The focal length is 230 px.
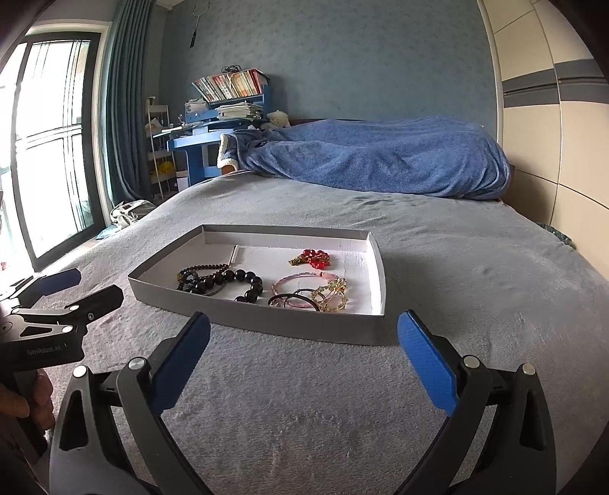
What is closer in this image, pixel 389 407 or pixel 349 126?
pixel 389 407

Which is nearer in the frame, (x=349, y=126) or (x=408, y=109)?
(x=349, y=126)

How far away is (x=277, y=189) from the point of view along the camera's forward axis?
0.81 m

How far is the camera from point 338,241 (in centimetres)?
35.3

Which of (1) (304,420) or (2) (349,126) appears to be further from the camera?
(2) (349,126)

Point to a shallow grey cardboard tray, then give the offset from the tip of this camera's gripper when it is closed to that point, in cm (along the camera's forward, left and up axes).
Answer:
[289, 324], offset (6.7, 1.2, -2.8)

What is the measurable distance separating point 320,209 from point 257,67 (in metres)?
1.71

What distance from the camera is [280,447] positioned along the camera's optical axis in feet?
0.36

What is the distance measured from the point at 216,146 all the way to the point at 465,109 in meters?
2.15

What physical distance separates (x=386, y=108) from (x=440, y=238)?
4.841ft

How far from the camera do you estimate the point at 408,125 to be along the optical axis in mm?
1005

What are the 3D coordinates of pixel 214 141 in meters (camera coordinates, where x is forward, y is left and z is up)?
(1.429, 0.608, 0.753)

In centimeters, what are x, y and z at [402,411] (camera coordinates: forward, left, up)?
(12.7, -7.2, -11.6)

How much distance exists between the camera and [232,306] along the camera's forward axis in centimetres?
19.9

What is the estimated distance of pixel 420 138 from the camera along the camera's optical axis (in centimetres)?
88.8

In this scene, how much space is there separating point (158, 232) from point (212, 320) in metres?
0.34

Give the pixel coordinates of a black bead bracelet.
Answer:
(228, 280)

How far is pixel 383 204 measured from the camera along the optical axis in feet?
2.11

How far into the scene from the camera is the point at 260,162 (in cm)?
102.4
